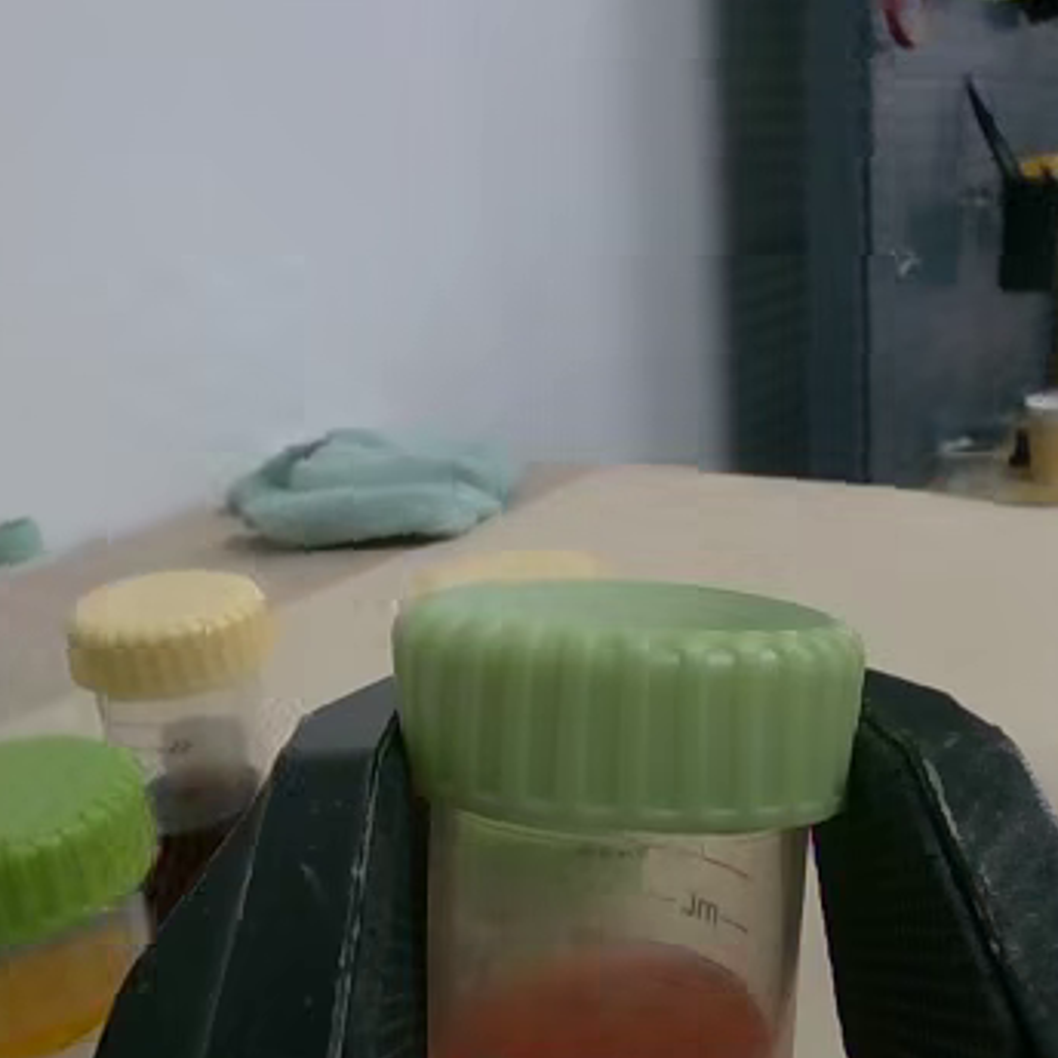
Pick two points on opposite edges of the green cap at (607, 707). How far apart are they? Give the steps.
Actual size ~ 3.2 cm
Opposite edges: (401, 707), (859, 707)
Apparent size = 859 - 401 = 458 px
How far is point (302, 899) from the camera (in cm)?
7.0
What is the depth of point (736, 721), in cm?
7.6
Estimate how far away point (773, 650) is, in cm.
7.7
